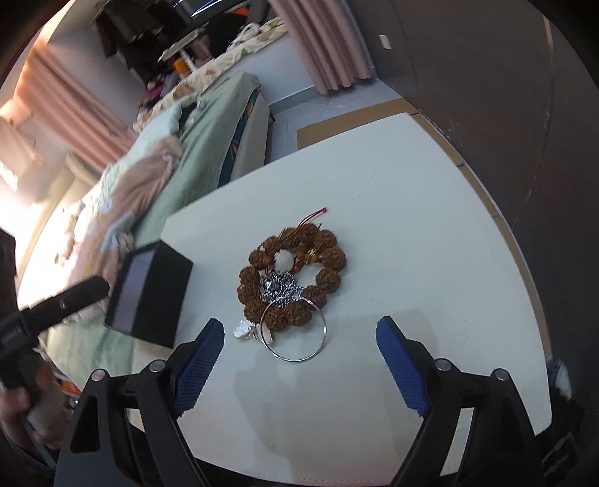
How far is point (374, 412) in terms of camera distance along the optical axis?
118 millimetres

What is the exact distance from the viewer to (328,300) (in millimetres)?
176

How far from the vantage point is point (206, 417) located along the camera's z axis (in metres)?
0.163

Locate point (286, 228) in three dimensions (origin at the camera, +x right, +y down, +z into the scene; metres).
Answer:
(-0.012, -0.026, 0.212)

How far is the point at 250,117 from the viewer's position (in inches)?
39.68

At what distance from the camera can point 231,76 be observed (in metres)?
1.234

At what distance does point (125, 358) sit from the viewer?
0.266 m

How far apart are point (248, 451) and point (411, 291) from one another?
180 mm

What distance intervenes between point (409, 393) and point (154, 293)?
25.2cm

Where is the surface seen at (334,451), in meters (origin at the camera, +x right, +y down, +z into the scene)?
(0.023, 0.132, 0.113)

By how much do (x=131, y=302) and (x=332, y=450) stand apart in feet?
1.039

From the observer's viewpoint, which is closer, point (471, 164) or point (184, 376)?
point (184, 376)

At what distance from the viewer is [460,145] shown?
648mm

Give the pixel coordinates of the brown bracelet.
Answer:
(295,277)

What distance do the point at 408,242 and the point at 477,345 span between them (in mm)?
95

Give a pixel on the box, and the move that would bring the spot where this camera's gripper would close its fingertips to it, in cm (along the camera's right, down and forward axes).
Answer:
[157,296], offset (-16.0, 0.8, 9.0)

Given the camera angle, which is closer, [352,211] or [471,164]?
[352,211]

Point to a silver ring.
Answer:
(295,329)

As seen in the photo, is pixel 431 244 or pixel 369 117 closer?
pixel 431 244

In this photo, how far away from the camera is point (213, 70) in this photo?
1163 millimetres
